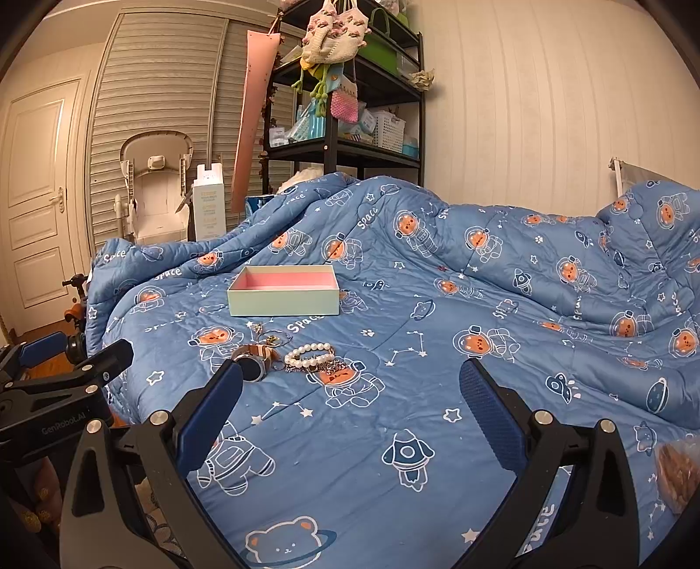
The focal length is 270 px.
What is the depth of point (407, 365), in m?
0.35
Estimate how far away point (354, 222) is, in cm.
67.2
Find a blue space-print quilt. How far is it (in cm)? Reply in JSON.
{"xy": [370, 463], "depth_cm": 19.7}
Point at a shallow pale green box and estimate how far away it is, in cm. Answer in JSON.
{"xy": [319, 293], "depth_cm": 45.6}
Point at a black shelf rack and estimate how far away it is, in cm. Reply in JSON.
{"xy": [380, 87], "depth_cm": 123.1}
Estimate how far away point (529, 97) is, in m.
0.93
